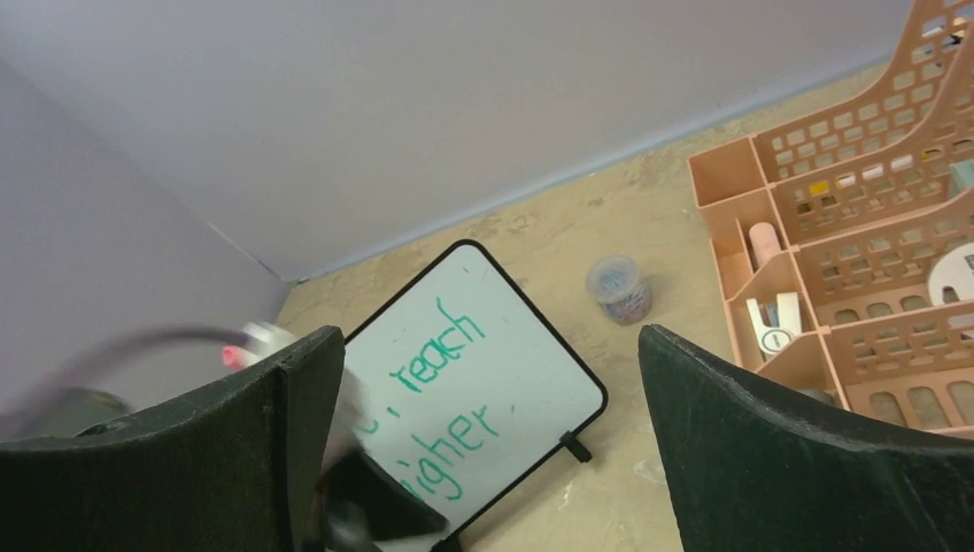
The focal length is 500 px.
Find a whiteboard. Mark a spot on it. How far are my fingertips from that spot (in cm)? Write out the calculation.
Where the fingertips would meet: at (490, 335), depth ≈ 15.0 cm
Whiteboard: at (478, 384), depth ≈ 46.5 cm
Forward = object depth − fingertip depth = 46.5 − 15.0 = 31.5 cm
Right of the fingertips ≈ -1.5 cm
Down from the fingertips ≈ 7.8 cm
Straight-line distance = √(forward² + right² + down²) = √(31.5² + (-1.5)² + 7.8²) = 32.5 cm
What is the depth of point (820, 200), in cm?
45.8
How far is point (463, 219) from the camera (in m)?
0.88
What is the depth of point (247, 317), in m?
1.00
